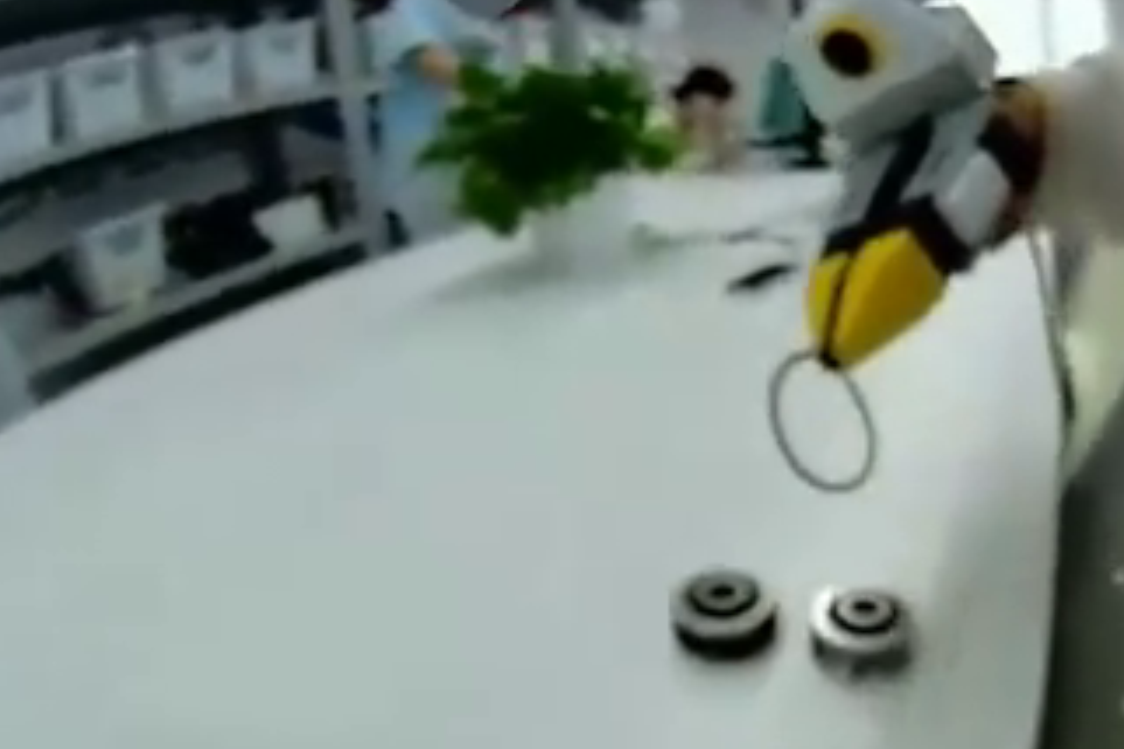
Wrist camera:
Question: Suppose the wrist-camera picture is spun 180 degrees. Of the potted plant at column 530, row 141 or the small metal wheel at column 726, row 614, which ends up closer to the image's top?
Answer: the small metal wheel

Question: Suppose a radar at the camera lens pinged once. Would the echo off the small metal wheel at column 726, row 614 arrive before the echo off the potted plant at column 530, row 141?
Answer: yes

Question: Looking from the camera, on which side of the potted plant at column 530, row 141 would you fail to find the small metal wheel at column 726, row 614, right or left?
Answer: left

Question: To guide a person at the camera from the potted plant at column 530, row 141 to the small metal wheel at column 726, row 614, do I say go right or left?
Answer: right

Question: Would the small metal wheel at column 726, row 614 take up less of the picture if it were relocated to the potted plant at column 530, row 141's position?
Answer: yes

